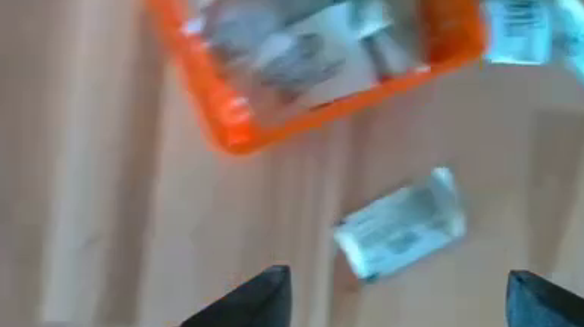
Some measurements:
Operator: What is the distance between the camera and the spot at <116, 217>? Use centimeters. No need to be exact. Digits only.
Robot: 24
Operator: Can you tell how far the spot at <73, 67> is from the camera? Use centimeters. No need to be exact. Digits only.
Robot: 25
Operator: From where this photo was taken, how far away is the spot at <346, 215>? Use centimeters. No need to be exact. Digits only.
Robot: 24
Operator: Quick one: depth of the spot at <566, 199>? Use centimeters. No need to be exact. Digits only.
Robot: 24
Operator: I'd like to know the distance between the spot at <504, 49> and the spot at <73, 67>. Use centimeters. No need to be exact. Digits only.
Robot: 21
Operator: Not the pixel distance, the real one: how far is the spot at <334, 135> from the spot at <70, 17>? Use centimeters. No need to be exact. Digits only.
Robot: 13
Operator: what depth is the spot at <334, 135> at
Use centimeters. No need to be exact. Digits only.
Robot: 24
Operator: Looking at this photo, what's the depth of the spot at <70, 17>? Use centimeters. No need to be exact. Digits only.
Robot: 25
